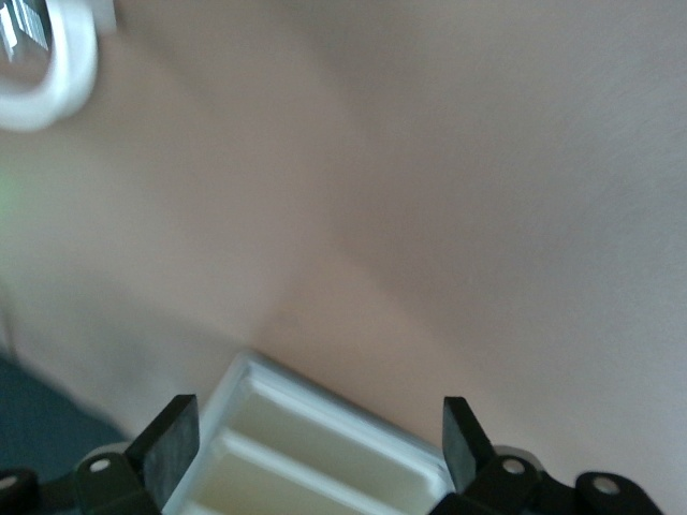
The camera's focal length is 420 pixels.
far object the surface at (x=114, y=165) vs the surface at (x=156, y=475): the surface at (x=114, y=165)
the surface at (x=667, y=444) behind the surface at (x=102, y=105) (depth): 8.6 centimeters
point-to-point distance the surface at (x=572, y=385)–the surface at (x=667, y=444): 11.7 centimeters
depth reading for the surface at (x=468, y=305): 32.7 centimeters
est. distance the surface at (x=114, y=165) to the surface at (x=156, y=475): 27.9 centimeters
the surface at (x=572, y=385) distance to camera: 35.7 centimeters
